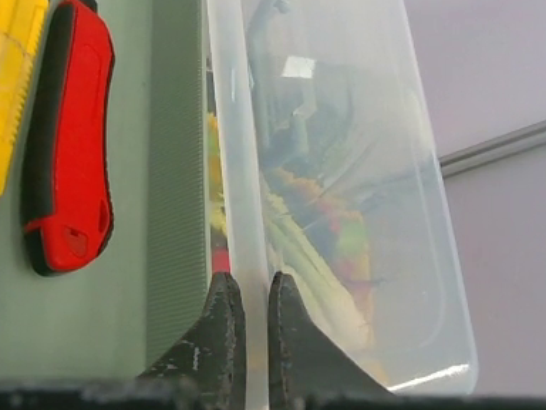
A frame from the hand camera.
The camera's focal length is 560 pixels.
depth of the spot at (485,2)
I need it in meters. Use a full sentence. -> From the viewpoint of this photo, the spot at (485,2) is 0.664 m away.
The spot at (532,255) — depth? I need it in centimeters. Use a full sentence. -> Measured from the camera, the spot at (532,255) is 76.2 cm away.
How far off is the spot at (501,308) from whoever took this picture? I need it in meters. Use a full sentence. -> The range from the camera to the spot at (501,308) is 0.752 m.
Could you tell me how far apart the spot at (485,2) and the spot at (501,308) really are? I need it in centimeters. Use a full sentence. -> The actual distance between the spot at (485,2) and the spot at (501,308) is close to 39.4 cm.
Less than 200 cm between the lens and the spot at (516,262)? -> yes
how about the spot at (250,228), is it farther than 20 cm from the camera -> no
